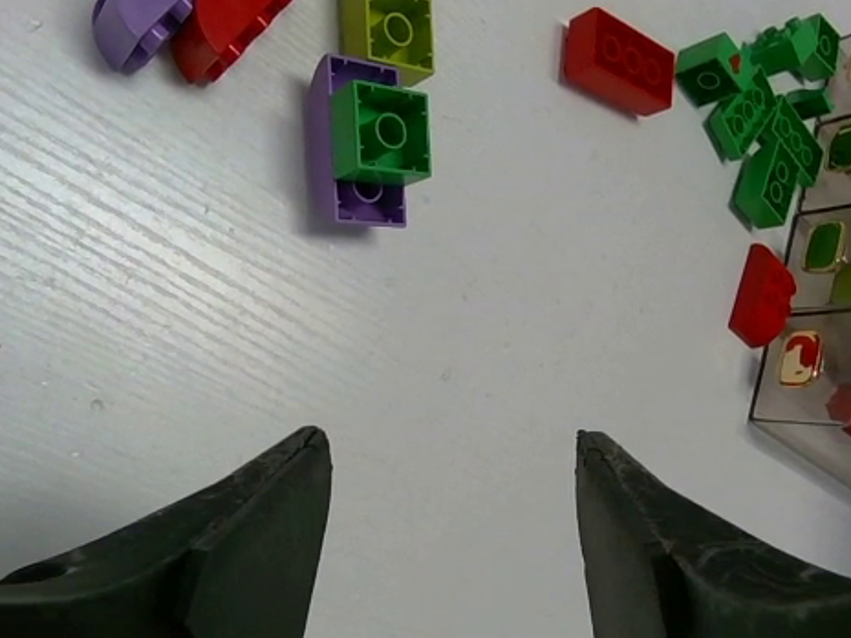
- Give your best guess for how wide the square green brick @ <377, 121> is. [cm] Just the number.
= 3.6
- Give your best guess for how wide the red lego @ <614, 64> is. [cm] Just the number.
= 3.8
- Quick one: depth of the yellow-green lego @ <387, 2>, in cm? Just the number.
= 28.8
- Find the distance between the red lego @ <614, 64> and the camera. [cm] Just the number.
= 36.4
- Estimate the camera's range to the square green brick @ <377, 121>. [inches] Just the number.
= 10.2
